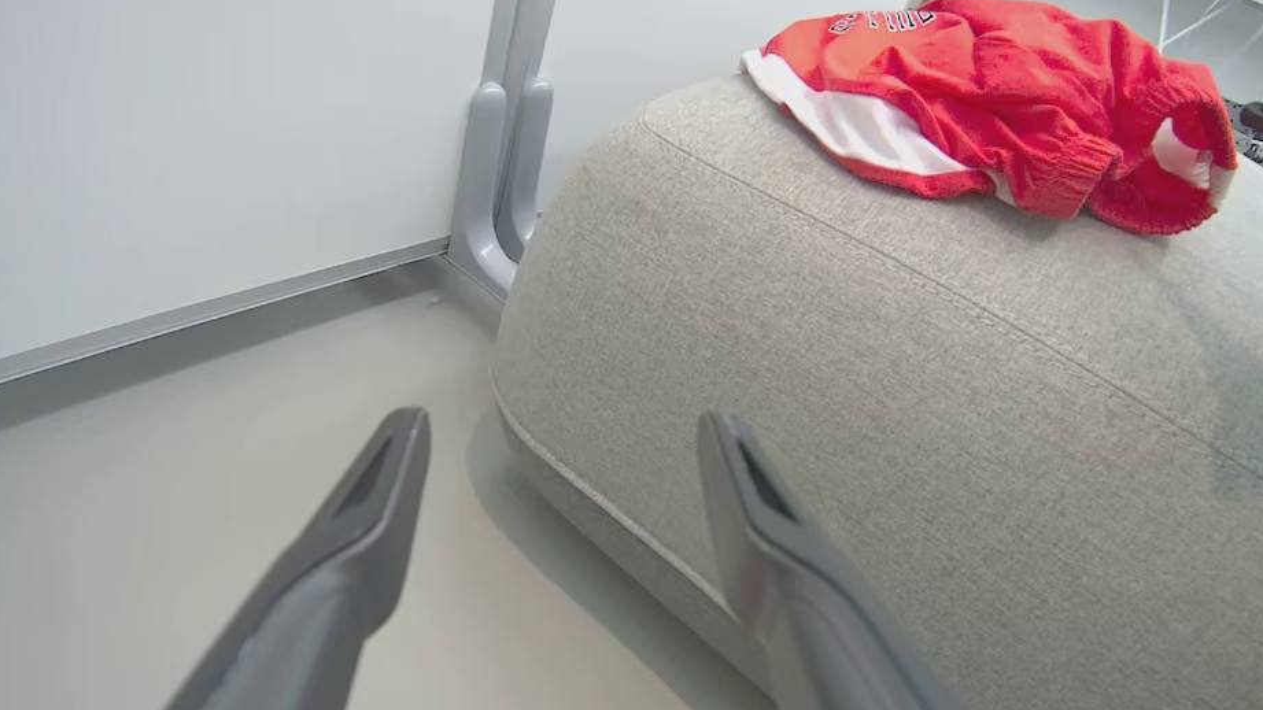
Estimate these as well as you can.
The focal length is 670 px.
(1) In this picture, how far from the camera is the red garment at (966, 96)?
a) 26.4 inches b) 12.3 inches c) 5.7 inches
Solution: b) 12.3 inches
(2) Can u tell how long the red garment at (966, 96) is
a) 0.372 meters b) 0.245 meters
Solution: b) 0.245 meters
